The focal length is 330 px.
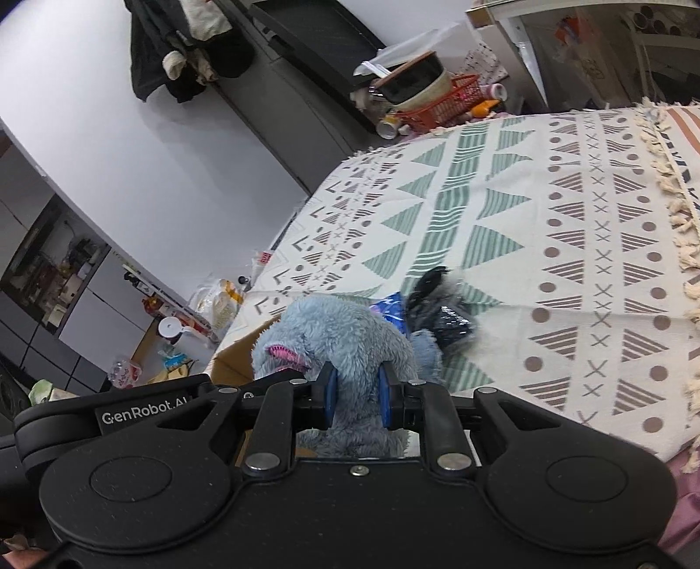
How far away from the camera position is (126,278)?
1.473 metres

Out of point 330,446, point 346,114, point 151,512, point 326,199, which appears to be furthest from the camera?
point 346,114

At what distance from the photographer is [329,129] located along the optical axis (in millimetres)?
1374

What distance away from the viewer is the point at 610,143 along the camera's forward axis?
1.081 ft

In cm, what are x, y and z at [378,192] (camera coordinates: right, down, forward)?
(3.6, -18.1, 60.3)

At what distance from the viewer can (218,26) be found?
2.839 feet

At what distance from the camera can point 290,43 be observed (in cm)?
65.6

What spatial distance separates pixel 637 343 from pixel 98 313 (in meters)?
2.828

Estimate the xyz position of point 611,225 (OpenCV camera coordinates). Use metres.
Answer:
(0.284, -0.071, 0.283)

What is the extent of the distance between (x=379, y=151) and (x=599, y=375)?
0.666 meters

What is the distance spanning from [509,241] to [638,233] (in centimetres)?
15.9

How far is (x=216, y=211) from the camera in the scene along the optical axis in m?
1.478

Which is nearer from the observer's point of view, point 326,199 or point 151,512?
point 151,512

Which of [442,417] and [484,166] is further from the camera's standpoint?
[484,166]

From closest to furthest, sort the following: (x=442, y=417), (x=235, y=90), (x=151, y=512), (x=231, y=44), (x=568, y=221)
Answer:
(x=151, y=512), (x=442, y=417), (x=568, y=221), (x=231, y=44), (x=235, y=90)

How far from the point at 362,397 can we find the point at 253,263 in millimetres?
1529

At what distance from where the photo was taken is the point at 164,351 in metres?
1.649

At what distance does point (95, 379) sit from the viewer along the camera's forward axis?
86.75 inches

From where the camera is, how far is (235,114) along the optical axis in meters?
1.477

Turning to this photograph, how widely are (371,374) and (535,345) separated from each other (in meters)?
0.209

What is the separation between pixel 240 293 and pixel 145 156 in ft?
2.637

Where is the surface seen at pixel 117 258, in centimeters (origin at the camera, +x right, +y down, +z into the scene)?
(-186.5, -22.7, 201.8)

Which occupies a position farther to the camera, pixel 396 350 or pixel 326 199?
pixel 326 199
